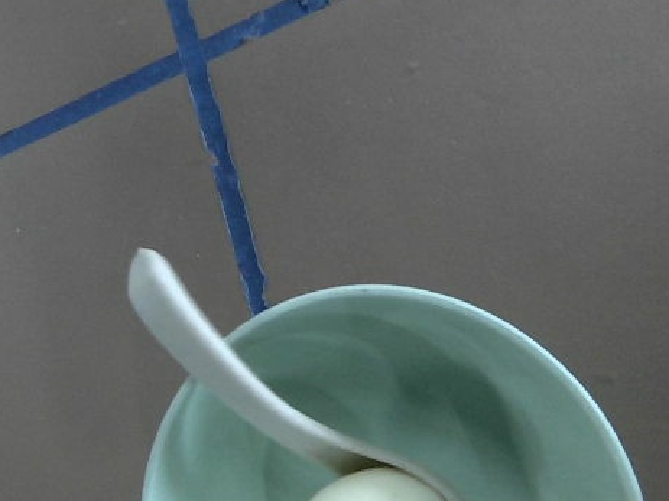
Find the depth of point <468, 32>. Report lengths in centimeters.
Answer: Close to 24.5cm.
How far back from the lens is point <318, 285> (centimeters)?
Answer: 24.7cm from the camera.
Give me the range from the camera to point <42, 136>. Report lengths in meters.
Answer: The depth is 0.289m.
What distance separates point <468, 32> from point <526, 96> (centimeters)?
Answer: Straight line: 3.2cm.
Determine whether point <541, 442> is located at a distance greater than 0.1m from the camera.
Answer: yes
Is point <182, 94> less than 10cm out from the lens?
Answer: no
